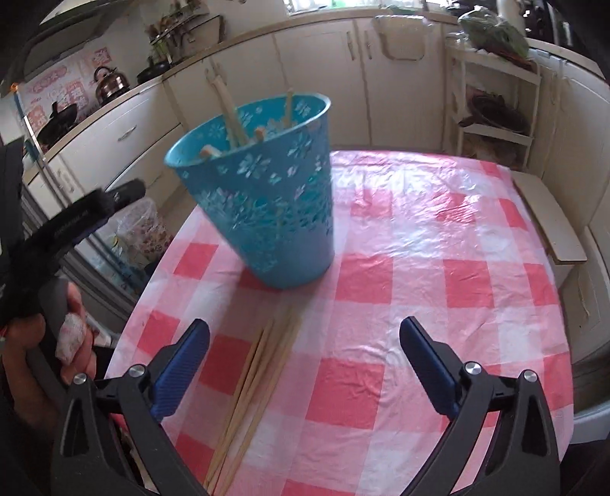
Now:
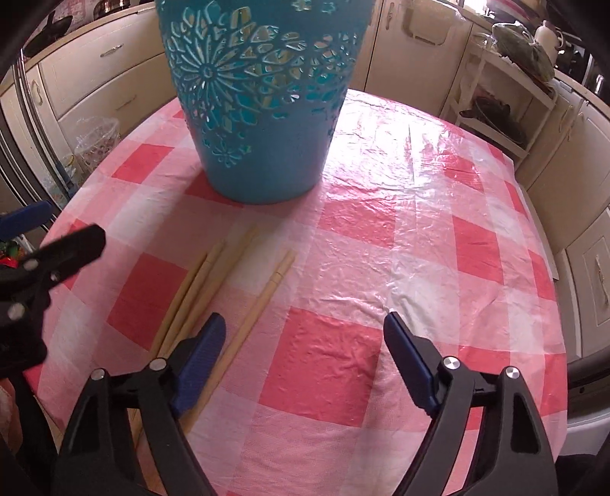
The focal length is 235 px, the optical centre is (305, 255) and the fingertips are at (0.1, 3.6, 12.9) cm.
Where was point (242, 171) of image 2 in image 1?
[275, 271]
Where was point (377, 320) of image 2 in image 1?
[380, 358]
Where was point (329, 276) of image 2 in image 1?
[345, 333]
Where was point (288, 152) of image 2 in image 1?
[301, 257]
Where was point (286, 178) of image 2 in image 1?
[305, 270]
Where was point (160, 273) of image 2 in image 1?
[232, 347]
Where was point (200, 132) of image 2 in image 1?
[239, 251]
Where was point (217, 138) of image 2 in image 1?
[253, 257]
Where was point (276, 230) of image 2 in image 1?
[306, 306]
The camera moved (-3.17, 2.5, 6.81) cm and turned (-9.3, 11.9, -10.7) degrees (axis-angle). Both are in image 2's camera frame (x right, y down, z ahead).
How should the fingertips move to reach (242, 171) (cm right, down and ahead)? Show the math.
In image 1: (275, 271)
Lens distortion: too large to triangulate
Depth ≈ 13.6 cm
Right of the camera ≈ -3.9 cm
Down from the camera ≈ -5.3 cm
Offset = (right, down, depth) - fingertips = (-3.9, -5.3, 13.6) - (0.1, 3.6, 12.9) = (-4.0, -8.9, 0.7) cm
Between the fingers? no
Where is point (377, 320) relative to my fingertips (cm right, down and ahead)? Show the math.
In image 1: (380, 358)
Lens distortion: large, but it has little effect on this depth
With the camera's turn undone = (380, 358) rotated by (9.3, -11.9, 10.7) degrees = (311, 319)
Parallax in x = 311 - 377 = -66 px
Pixels from centre = 311 - 305 = 6 px
Depth = (focal length · move right - pixels from centre · move ahead) / parallax = (235 · (-3.17) - 6 · 6.81) / (-66) = (-744.95 - 40.86) / (-66) = -785.81 / (-66) = 11.9 cm
Right of the camera ≈ 3.9 cm
Down from the camera ≈ 3.5 cm
Offset = (right, down, depth) - fingertips = (3.9, 3.5, 11.9) - (0.1, 3.6, 12.9) = (3.8, -0.1, -1.0) cm
Between the fingers? maybe
